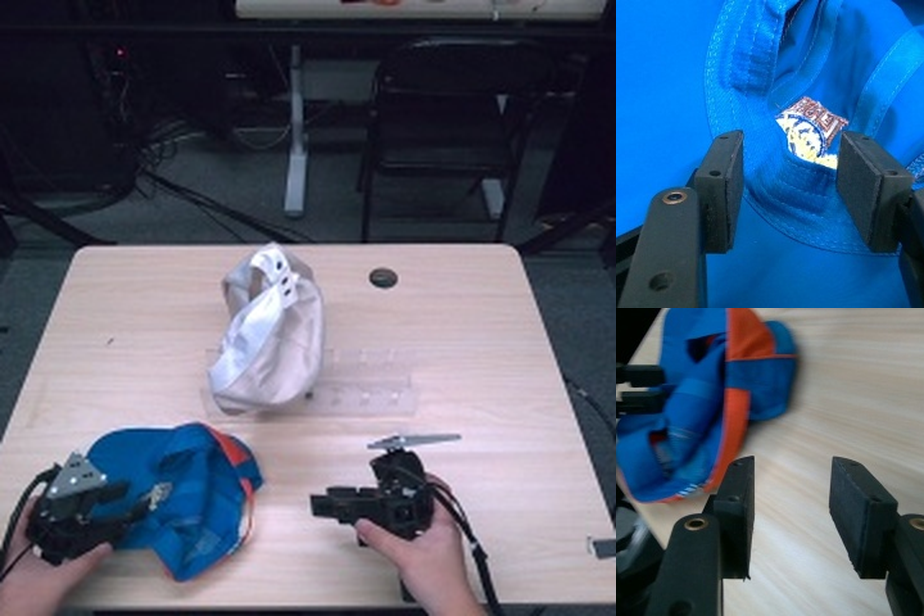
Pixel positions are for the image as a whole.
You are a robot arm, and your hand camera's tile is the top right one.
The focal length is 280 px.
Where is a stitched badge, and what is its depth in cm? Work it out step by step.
Position in the image: (813, 131)
Edges: (776, 120), (833, 137)
Size in pixels = sqrt((833 - 776)^2 + (137 - 120)^2) = 59 px
True size: about 2.7 cm
Depth = focal length * true size / size in pixels = 280 * 2.7 / 59 = 12.8 cm
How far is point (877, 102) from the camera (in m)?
0.109
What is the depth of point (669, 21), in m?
0.112
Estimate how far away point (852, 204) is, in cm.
9.1
